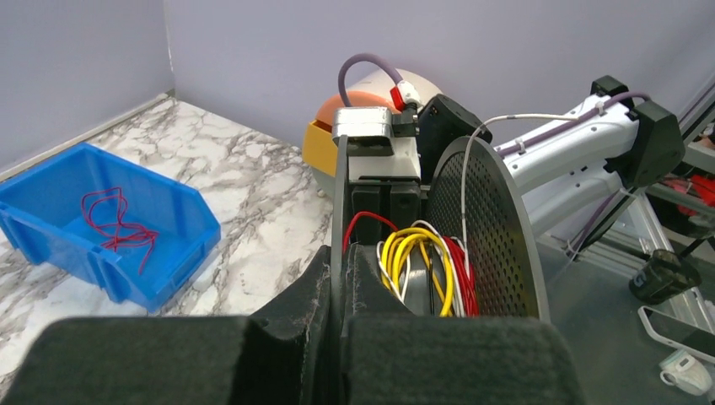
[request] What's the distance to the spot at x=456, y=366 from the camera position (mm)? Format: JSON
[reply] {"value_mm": 31}
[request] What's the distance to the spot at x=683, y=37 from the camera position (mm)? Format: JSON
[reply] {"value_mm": 557}
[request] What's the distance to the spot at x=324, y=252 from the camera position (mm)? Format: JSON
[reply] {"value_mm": 129}
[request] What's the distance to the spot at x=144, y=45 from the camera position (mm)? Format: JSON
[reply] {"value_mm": 804}
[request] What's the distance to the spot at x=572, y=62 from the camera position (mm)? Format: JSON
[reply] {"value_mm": 623}
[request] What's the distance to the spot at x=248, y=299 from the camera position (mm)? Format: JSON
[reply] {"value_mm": 551}
